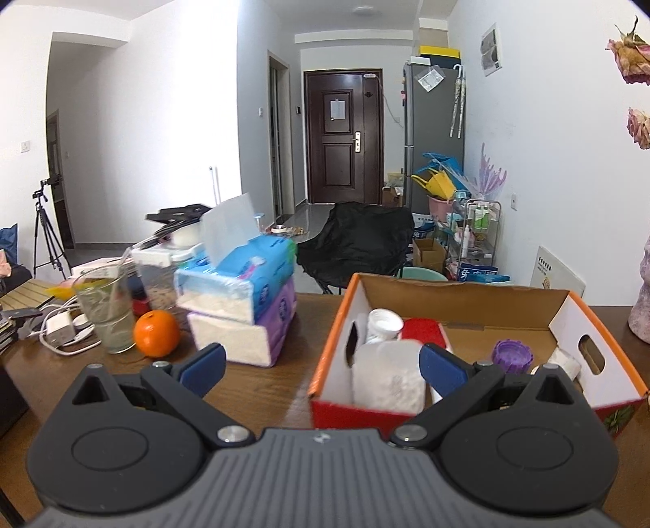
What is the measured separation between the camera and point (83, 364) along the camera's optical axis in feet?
1.036

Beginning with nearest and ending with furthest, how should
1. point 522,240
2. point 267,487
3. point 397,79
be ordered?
point 267,487 < point 522,240 < point 397,79

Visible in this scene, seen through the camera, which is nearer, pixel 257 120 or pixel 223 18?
pixel 223 18

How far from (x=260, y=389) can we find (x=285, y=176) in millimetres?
3752

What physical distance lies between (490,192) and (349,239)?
112.0 cm

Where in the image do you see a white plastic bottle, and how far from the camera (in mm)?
(388, 373), 213 mm

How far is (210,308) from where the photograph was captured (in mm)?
316

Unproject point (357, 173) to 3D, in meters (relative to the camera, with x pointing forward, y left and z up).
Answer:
(4.411, -0.507, 1.469)

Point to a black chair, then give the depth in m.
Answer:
(357, 239), 1.631 m

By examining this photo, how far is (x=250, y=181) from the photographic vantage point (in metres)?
2.730

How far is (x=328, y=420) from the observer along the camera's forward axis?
212mm

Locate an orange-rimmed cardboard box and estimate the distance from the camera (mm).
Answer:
(528, 300), 358 mm

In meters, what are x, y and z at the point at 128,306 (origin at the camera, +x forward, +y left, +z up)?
(0.355, 0.269, -0.049)

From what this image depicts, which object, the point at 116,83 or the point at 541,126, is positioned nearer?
the point at 541,126

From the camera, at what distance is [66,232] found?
3087 millimetres

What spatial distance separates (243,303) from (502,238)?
1842 mm

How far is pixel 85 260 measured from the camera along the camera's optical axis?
2785mm

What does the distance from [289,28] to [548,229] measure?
13.360 ft

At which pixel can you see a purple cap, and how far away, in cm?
(512, 355), 30.1 cm

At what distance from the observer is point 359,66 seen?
369.0cm

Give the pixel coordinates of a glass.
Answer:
(107,312)

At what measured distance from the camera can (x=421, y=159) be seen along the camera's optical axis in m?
2.569

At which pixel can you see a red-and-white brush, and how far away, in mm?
(422, 331), 326 mm
